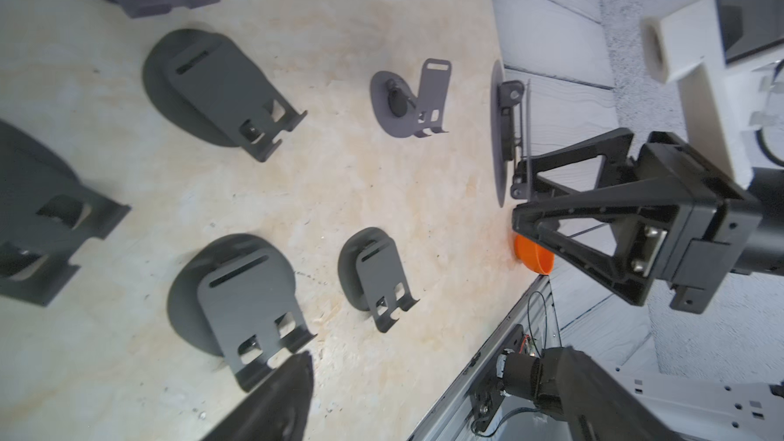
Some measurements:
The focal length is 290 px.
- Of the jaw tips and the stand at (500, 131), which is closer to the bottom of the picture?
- The jaw tips
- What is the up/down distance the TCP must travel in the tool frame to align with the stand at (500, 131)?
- 0.041 meters up
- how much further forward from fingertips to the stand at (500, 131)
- 0.112 meters
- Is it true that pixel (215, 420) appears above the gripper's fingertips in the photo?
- No
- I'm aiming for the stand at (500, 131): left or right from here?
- Right
